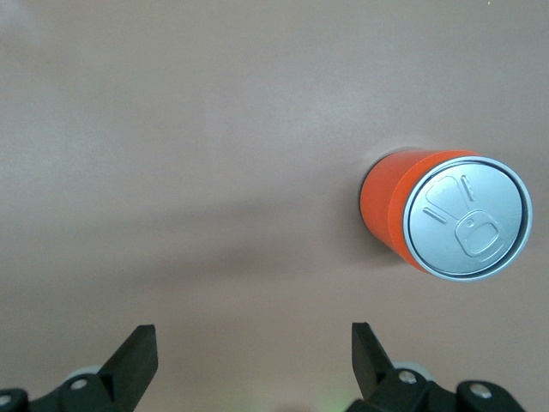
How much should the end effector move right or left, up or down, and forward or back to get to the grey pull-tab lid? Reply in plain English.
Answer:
It's 25.9 cm right, 2.3 cm up and 26.2 cm forward.
